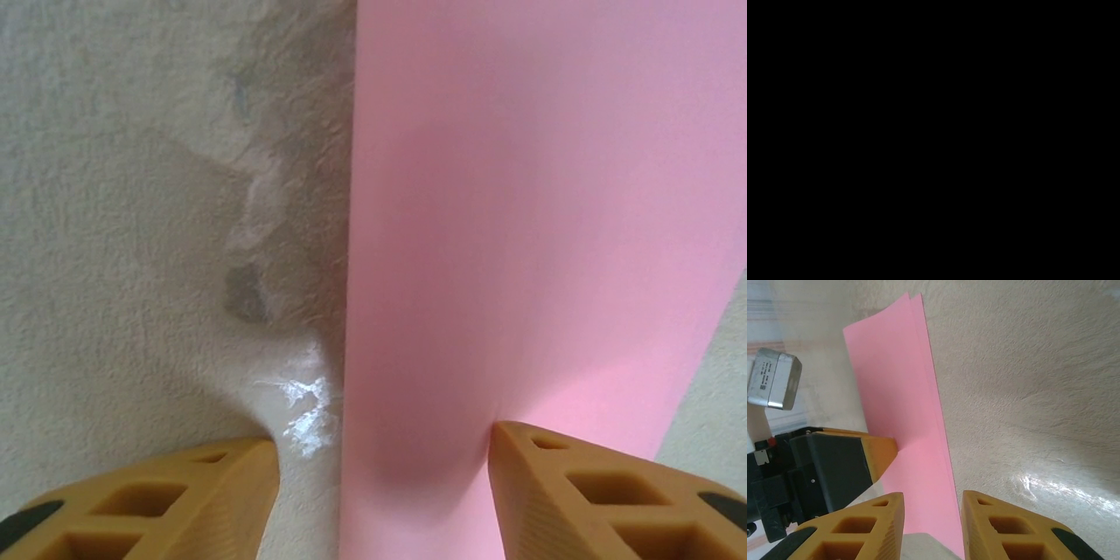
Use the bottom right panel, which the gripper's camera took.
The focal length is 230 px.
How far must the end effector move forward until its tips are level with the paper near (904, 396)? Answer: Around 10.5 centimetres.
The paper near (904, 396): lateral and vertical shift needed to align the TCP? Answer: Left by 2.5 centimetres, up by 0.4 centimetres.
